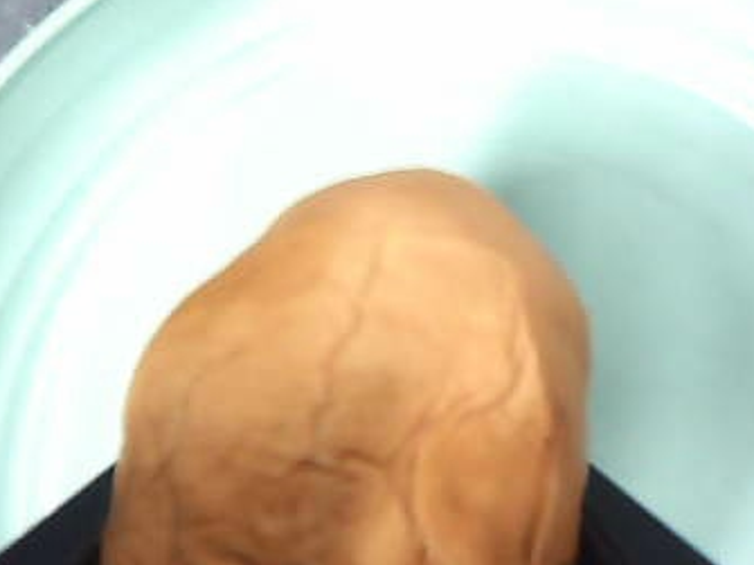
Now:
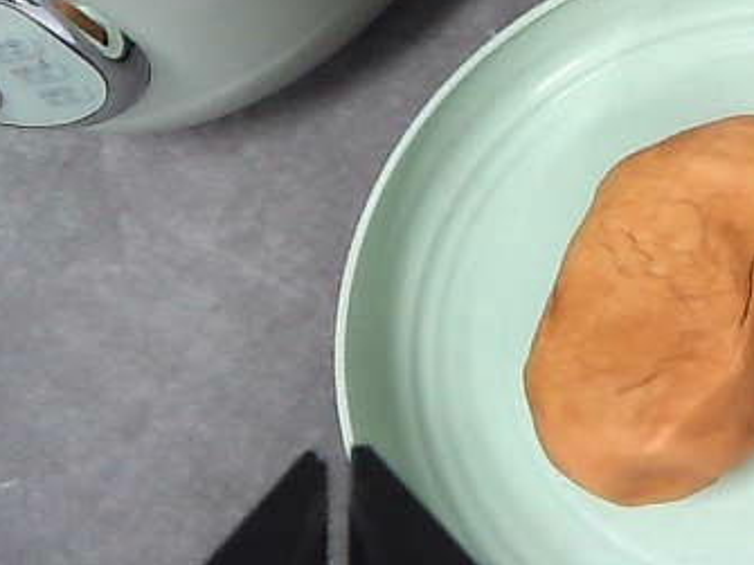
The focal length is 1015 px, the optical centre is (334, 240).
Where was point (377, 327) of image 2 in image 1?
out of view
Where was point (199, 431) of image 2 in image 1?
out of view
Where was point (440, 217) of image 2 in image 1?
out of view
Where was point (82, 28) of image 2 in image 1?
out of view
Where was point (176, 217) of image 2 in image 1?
out of view
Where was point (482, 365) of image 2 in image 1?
out of view
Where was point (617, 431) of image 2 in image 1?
out of view
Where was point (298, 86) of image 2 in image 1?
out of view
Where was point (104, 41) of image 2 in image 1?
out of view
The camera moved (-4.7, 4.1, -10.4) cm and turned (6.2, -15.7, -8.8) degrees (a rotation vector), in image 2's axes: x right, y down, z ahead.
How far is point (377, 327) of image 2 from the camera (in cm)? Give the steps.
Match in image 1: out of view, so can't triangulate
Estimated depth ≈ 28.1 cm
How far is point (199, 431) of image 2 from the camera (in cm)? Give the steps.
Match in image 1: out of view, so can't triangulate
Estimated depth ≈ 31.9 cm
